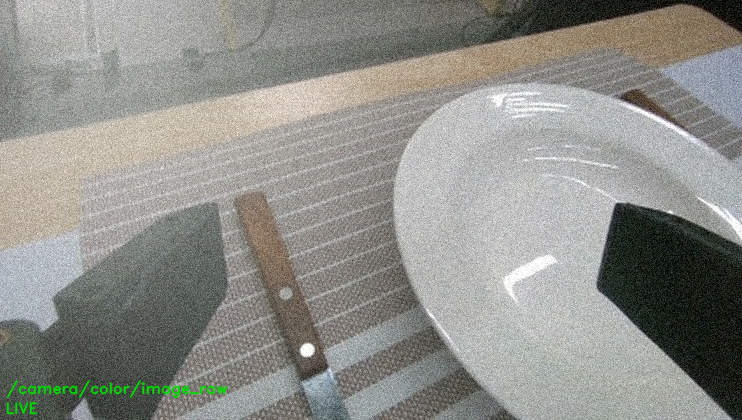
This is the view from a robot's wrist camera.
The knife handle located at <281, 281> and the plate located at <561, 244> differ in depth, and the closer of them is the knife handle.
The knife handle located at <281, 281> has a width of 0.013 meters.
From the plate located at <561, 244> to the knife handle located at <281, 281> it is 0.154 meters.
